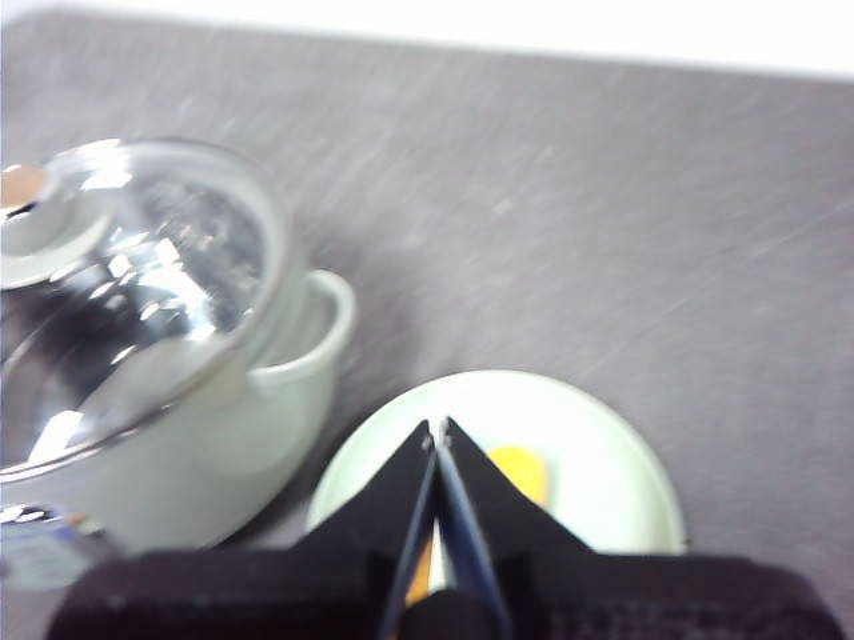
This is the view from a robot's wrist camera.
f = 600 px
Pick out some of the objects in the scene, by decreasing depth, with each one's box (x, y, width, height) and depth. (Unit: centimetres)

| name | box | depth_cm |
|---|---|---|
| white pot with lid | [0, 140, 355, 449] | 43.6 |
| white plate | [308, 371, 378, 182] | 35.4 |
| yellow object | [488, 445, 60, 62] | 33.4 |

